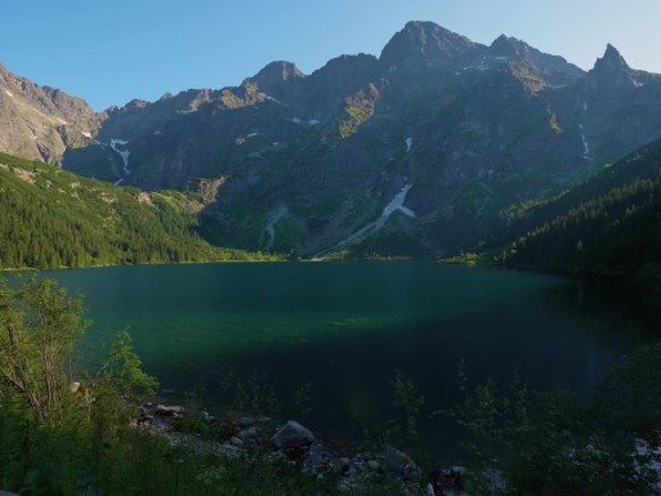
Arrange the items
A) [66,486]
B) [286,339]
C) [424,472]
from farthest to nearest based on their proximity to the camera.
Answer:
[286,339], [424,472], [66,486]

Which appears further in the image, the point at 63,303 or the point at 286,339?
the point at 286,339

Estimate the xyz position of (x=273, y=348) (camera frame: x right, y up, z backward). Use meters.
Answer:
(-7.77, -13.76, -60.97)

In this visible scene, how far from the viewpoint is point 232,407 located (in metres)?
40.3

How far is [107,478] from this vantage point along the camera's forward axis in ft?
38.6

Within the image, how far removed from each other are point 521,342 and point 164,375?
4695cm

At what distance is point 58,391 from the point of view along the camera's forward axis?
62.4ft

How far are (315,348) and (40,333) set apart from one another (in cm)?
4440

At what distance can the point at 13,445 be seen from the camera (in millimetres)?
13041

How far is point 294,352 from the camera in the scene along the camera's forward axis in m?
59.1

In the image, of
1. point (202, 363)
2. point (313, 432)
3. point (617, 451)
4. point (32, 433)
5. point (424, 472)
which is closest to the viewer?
point (32, 433)

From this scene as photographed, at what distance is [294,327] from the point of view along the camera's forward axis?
75090 mm

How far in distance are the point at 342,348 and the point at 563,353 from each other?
27.9 metres

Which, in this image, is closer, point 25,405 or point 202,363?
point 25,405

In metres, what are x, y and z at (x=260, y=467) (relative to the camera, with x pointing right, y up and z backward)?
(-2.91, -9.15, -18.62)

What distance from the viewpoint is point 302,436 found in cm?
3271

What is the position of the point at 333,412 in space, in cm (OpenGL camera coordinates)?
(21, -1435, -3887)

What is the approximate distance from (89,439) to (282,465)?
11.5m

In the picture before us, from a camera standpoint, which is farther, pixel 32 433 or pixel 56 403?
pixel 56 403

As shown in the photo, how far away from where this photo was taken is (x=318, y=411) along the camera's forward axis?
3935 centimetres

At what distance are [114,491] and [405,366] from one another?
43.9 meters

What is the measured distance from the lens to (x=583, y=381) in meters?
45.5

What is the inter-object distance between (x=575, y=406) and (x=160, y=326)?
230ft
